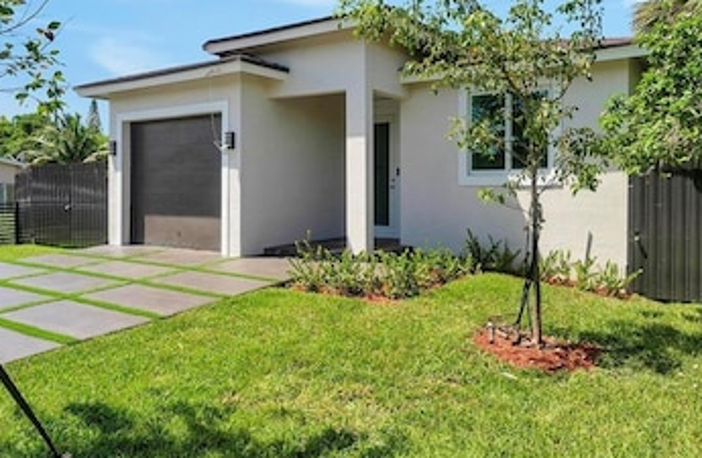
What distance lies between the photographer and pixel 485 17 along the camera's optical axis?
18.7 feet

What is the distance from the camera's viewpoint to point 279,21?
1188cm

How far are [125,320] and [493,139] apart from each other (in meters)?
4.79

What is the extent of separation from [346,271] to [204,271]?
279 cm

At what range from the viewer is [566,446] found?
4127 millimetres

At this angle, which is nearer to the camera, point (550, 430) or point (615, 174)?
point (550, 430)

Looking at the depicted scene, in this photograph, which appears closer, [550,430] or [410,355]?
[550,430]

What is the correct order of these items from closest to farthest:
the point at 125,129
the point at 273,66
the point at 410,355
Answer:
1. the point at 410,355
2. the point at 273,66
3. the point at 125,129

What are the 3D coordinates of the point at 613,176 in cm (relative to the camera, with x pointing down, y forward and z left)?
(-85, 935, -417)

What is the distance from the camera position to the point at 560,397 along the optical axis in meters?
5.02

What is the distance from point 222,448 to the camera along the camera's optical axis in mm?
4088

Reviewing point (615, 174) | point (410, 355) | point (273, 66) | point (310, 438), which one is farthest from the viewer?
point (273, 66)

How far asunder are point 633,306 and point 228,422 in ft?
20.1

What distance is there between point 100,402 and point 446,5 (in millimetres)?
4809

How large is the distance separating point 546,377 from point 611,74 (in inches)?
239

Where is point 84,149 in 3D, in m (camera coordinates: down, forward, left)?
(-3.40, 25.28, 11.25)

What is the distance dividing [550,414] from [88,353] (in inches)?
174

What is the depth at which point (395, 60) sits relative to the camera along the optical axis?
37.2 ft

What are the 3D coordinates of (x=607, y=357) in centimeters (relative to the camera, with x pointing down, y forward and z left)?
(128, 607, -260)

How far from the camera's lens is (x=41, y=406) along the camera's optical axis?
4.78 m

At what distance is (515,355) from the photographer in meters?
5.99

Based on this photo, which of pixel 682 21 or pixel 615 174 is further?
pixel 615 174

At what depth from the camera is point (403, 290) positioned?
853 centimetres
